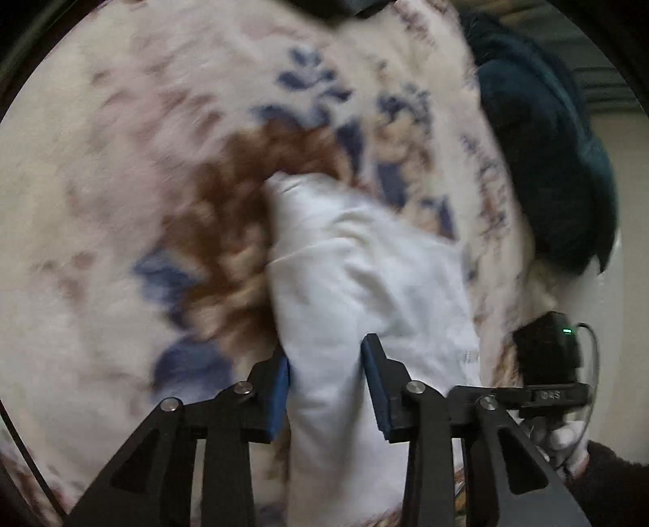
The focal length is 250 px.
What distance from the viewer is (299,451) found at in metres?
0.107

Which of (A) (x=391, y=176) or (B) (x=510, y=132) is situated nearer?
(A) (x=391, y=176)

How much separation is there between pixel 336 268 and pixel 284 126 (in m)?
0.096

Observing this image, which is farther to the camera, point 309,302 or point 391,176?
point 391,176

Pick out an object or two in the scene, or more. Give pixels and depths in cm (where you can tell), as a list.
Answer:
- floral blanket (122,182)
- white garment (364,292): 12.8 cm

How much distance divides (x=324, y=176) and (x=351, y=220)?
0.042 meters

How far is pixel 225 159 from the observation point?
11.1 centimetres

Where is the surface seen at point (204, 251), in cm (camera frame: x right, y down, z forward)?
(-6.1, -1.1, 10.8)

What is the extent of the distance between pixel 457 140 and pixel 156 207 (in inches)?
14.22

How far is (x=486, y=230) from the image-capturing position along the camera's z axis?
0.319 m

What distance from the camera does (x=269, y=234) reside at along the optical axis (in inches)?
5.10

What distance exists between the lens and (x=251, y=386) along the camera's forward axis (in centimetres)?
7.3

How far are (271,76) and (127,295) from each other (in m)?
0.158

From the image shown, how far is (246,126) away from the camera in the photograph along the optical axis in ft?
0.378

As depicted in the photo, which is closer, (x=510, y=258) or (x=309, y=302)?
(x=309, y=302)

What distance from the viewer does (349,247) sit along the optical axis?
0.405 feet

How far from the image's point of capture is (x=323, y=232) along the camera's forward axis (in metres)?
0.117

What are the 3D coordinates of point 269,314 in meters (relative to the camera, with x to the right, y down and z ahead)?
(-0.032, 0.023, 0.130)
